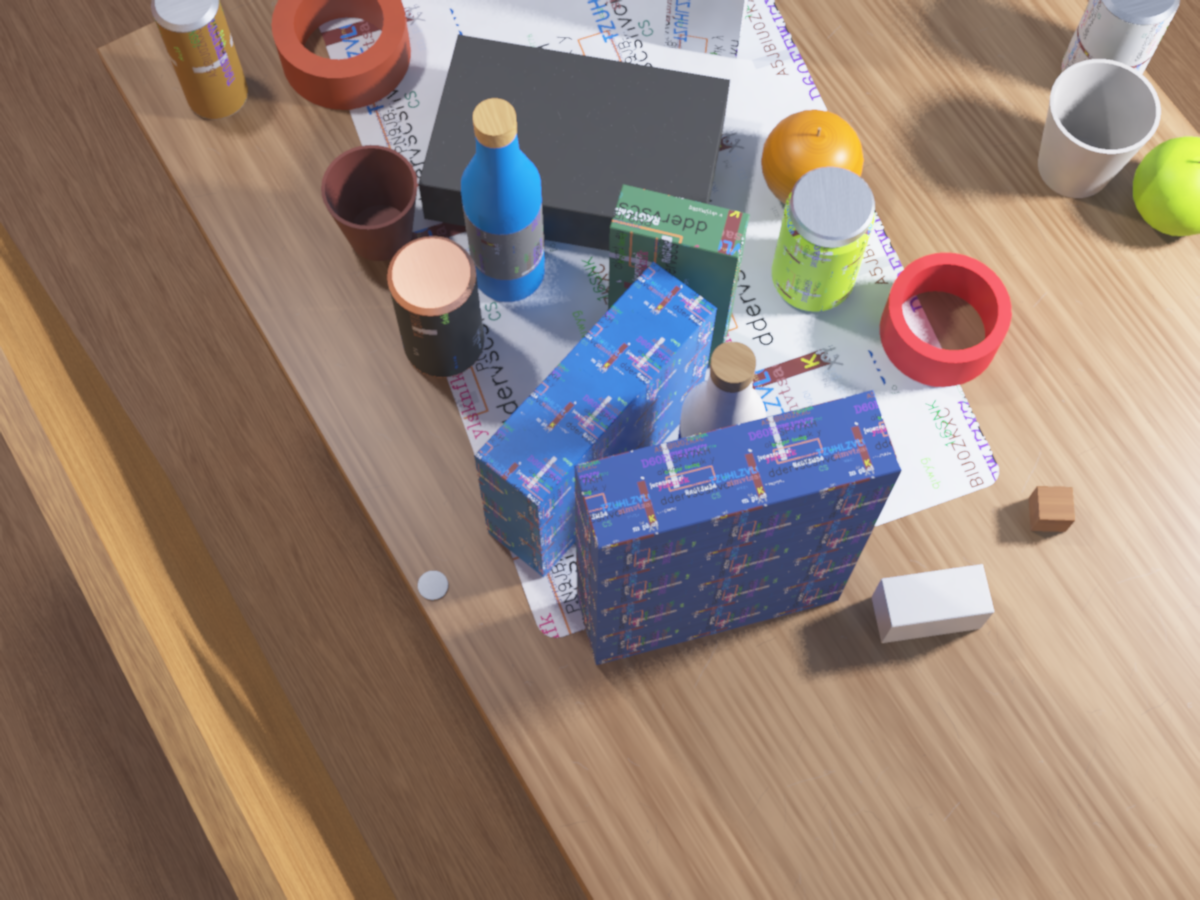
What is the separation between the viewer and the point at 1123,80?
1378mm

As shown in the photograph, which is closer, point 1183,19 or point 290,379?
point 290,379

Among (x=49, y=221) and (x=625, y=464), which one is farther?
(x=49, y=221)

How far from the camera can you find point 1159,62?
8.225 ft

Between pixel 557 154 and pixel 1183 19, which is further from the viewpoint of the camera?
pixel 1183 19

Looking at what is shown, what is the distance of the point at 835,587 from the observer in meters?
1.258

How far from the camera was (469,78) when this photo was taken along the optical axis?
1.399 meters

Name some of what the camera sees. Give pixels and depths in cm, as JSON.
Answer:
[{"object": "box", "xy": [728, 524], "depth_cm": 104.0}]

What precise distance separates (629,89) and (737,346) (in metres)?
0.363

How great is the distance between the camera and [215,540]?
2.226 metres

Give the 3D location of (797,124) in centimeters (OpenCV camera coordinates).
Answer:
(15.9, -26.3, 136.8)

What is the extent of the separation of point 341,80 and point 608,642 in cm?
53.4

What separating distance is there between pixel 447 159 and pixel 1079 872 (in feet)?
2.398

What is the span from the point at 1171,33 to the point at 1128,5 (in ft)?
4.184

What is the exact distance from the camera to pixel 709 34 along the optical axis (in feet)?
4.762

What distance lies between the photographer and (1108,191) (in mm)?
1432

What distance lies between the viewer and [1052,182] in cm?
142.3

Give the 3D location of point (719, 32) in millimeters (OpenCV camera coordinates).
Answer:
(102, -356, 1446)
